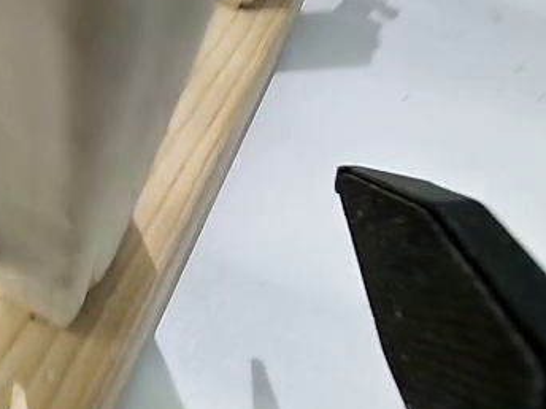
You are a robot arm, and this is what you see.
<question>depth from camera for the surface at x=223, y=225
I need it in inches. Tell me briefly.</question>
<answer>The camera sees the surface at x=223, y=225 at a depth of 7.2 inches.</answer>
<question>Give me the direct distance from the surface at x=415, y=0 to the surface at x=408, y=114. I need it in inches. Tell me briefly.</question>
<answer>The surface at x=415, y=0 and the surface at x=408, y=114 are 4.3 inches apart.</answer>
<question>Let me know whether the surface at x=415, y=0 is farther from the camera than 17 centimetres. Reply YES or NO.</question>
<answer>YES</answer>
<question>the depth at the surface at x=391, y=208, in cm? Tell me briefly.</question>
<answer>The range from the camera to the surface at x=391, y=208 is 8.2 centimetres.</answer>
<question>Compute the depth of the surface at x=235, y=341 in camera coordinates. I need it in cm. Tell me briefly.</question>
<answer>From the viewpoint of this photo, the surface at x=235, y=341 is 15.9 centimetres away.</answer>
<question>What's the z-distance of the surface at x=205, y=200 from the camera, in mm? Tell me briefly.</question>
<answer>Looking through the camera, the surface at x=205, y=200 is about 170 millimetres away.</answer>
